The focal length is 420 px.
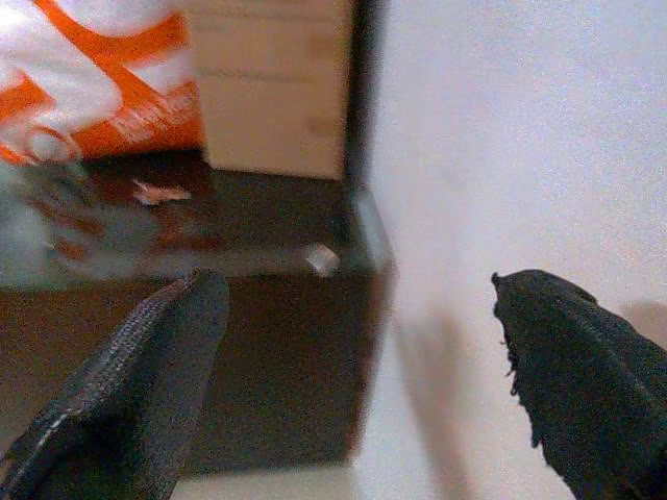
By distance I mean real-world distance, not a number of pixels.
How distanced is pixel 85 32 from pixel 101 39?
0.62 inches

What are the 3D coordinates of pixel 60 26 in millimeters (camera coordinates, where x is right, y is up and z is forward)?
(-300, 240, 462)

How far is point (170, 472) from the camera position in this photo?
0.229 feet

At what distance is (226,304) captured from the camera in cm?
10.2

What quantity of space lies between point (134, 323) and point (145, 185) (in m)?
0.517

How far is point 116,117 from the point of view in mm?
531

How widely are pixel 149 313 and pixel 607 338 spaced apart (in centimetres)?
7.7

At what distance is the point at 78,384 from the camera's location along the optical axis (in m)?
0.061

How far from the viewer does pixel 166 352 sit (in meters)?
0.067

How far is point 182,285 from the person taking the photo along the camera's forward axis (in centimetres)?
8.4

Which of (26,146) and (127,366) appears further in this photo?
(26,146)

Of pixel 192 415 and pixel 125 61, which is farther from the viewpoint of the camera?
pixel 125 61

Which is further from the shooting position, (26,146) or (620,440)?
(26,146)

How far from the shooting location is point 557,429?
3.16 inches

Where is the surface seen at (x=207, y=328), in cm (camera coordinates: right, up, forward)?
(-2.6, -1.7, 8.7)

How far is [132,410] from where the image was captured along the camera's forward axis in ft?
0.197

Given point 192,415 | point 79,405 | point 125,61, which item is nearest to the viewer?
point 79,405

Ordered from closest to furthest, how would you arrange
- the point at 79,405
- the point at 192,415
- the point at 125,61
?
the point at 79,405, the point at 192,415, the point at 125,61

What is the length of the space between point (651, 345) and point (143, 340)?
3.24 inches

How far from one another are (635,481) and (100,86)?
0.594m

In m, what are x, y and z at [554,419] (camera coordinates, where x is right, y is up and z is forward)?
(0.043, -0.034, 0.081)

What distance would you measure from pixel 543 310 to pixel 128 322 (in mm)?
77

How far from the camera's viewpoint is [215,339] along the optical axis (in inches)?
3.67
